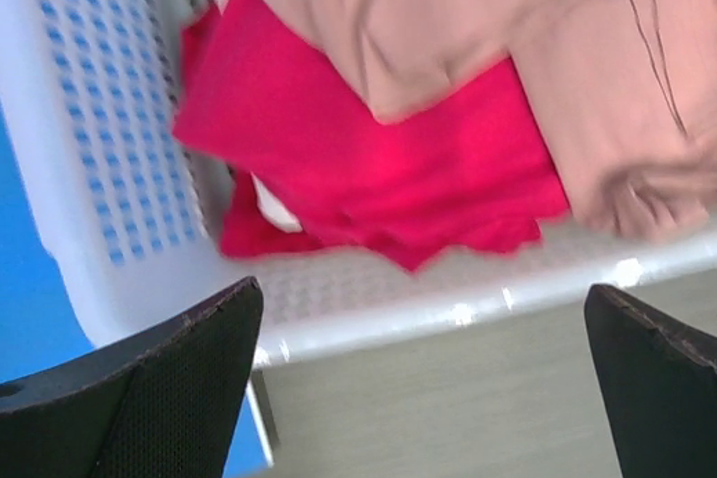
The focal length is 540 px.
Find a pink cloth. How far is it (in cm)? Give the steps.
Location: (462, 174)
Edges: (179, 115), (540, 139)
Apparent span = √((540 - 179)² + (139 - 115)²) = 362 px
True span ≈ 17.1 cm
Distance from the camera = focal length · true span / apparent span = 540 · 17.1 / 362 = 25.5 cm
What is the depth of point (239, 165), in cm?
25.8
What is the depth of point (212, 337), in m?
0.114
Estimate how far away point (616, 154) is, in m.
0.251
